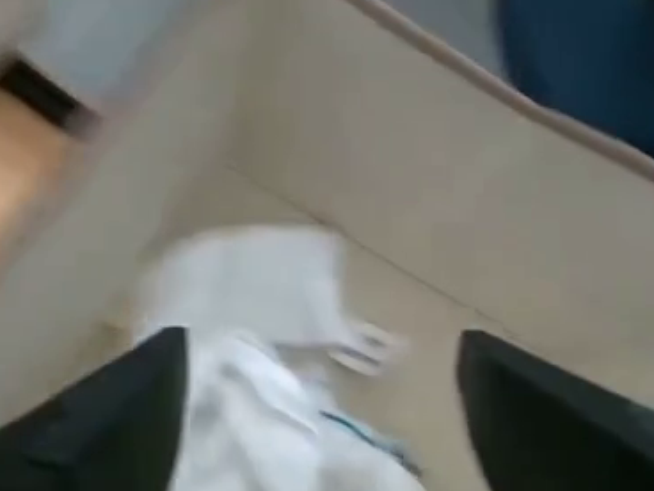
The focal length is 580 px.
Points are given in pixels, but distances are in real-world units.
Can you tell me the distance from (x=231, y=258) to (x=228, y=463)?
0.14 m

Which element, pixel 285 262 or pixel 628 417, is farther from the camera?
pixel 285 262

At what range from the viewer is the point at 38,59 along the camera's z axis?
43.8 cm

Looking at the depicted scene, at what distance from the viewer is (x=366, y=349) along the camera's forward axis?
0.40 meters

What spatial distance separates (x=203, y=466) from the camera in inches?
12.32

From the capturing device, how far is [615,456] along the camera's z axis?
68 millimetres

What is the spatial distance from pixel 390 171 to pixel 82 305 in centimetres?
19.6

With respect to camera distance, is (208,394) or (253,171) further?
(253,171)

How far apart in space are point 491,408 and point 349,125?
10.34 inches

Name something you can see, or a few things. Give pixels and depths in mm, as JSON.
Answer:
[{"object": "white garment", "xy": [260, 330], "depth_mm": 383}]

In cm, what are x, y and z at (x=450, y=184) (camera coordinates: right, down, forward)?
(7.0, -3.5, 34.0)

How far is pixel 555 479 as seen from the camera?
80 millimetres

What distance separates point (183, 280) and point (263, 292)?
5.5 centimetres

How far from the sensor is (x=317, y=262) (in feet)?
1.35

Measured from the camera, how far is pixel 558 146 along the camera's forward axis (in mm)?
283

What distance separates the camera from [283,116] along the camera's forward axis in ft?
1.18

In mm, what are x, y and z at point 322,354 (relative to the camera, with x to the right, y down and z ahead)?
(-4, 75, 392)

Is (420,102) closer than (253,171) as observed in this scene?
Yes
